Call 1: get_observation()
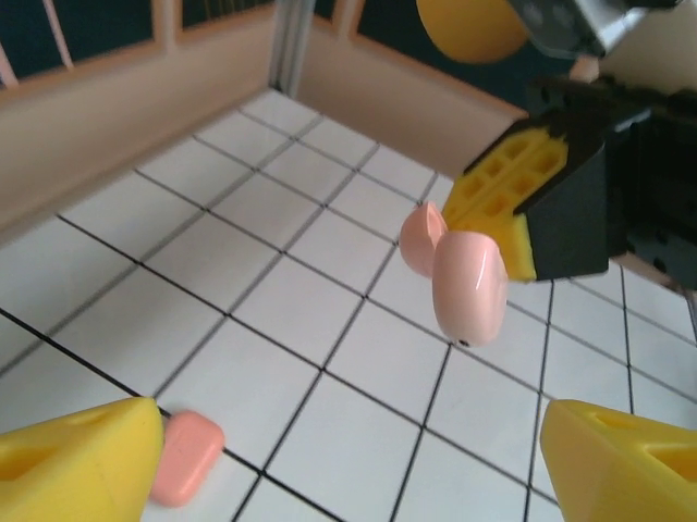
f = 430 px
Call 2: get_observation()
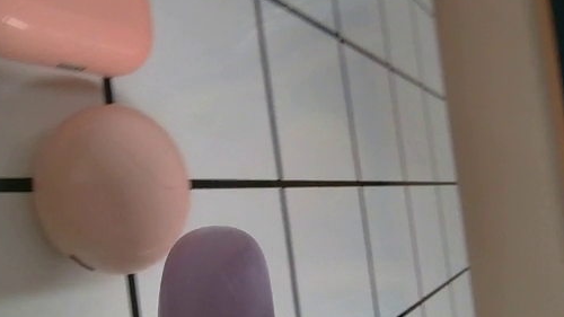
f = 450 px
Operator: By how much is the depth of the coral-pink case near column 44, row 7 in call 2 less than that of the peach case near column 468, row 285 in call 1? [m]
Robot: 0.027m
